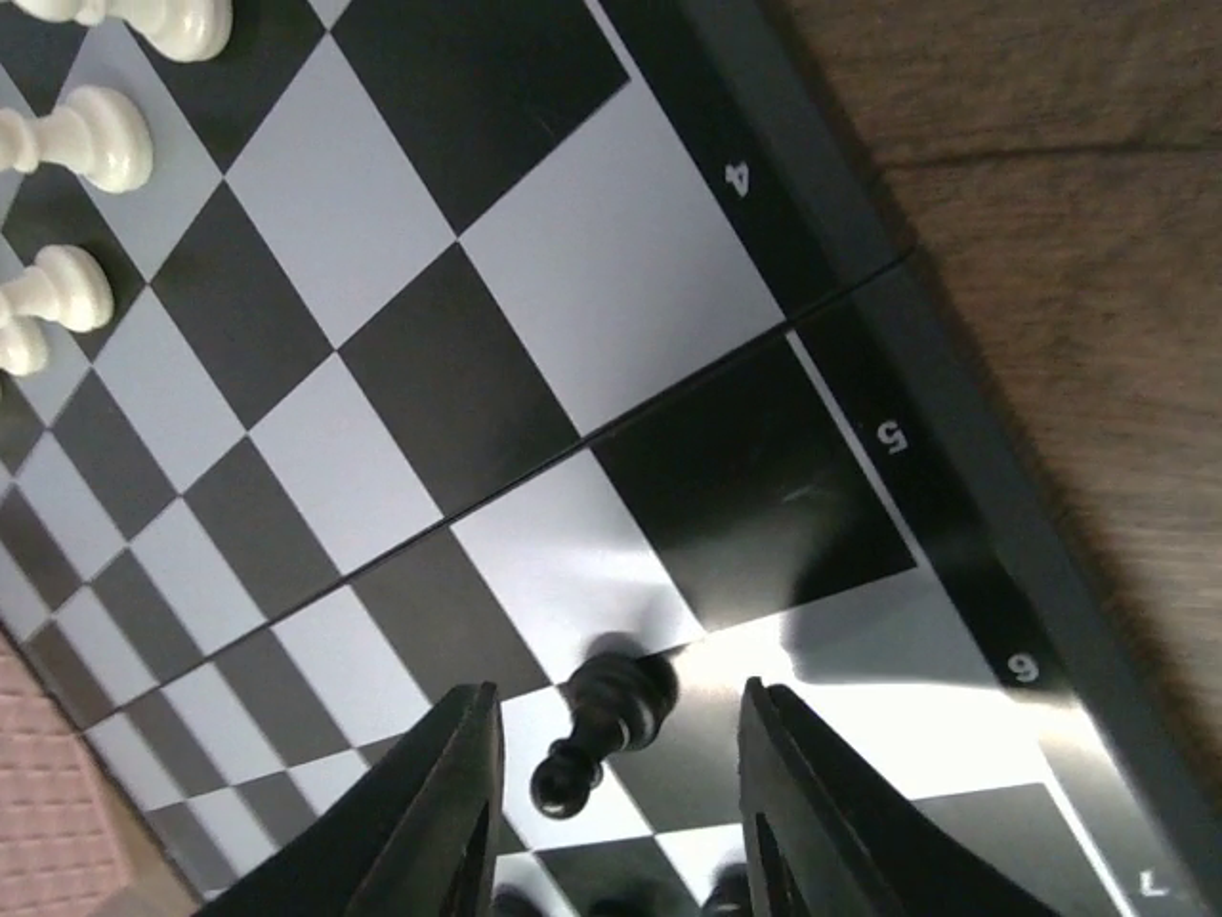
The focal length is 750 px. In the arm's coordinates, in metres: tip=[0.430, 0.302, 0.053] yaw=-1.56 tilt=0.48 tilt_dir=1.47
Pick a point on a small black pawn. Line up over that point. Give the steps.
Small black pawn: at (621, 698)
Where the gripper would land: (674, 653)
Gap right in the image ≈ -0.005 m
Gap up in the image ≈ -0.006 m
Image right, in the arm's axes = (cos(yaw), sin(yaw)) = (cos(-1.56), sin(-1.56)) = (0.011, -1.000)
Image up, in the arm's axes = (-sin(yaw), cos(yaw)) = (1.000, 0.011)
Move = gap right · image right + gap up · image up = -0.005 · (0.011, -1.000) + (-0.006) · (1.000, 0.011) = (-0.006, 0.005) m
Goal = tip + move = (0.430, 0.302) + (-0.006, 0.005) = (0.424, 0.307) m
Length of the move = √((-0.006)² + 0.005²) = 0.008 m
Lined up before moving (within 0.02 m)? 0.008 < 0.02, so yes
